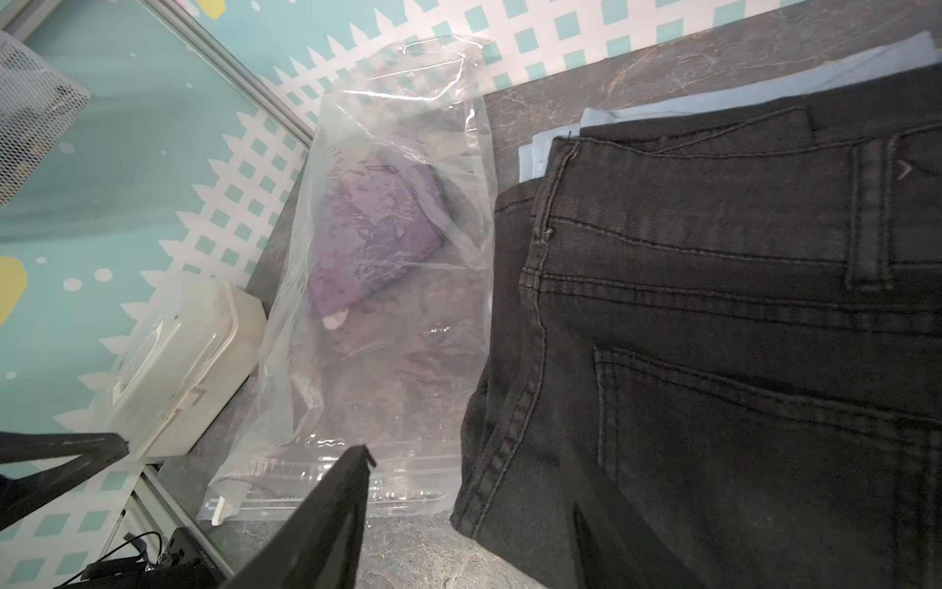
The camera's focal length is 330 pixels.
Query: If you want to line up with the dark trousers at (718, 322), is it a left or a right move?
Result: right
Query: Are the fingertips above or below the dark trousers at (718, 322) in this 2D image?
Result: below
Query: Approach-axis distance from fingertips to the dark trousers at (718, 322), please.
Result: around 7.8 centimeters
